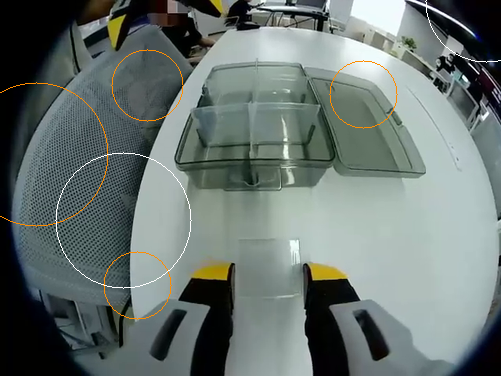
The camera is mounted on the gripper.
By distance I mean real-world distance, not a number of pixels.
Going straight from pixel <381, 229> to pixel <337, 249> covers 2 inches.
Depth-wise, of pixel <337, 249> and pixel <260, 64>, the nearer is pixel <337, 249>.
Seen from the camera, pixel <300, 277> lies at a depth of 5 inches.
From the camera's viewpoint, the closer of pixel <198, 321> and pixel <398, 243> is pixel <198, 321>.
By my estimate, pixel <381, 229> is 5 inches from the camera.
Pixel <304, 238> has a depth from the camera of 5 inches.
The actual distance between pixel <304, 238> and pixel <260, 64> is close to 8 inches.
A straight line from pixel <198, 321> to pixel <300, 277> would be 4 inches long.
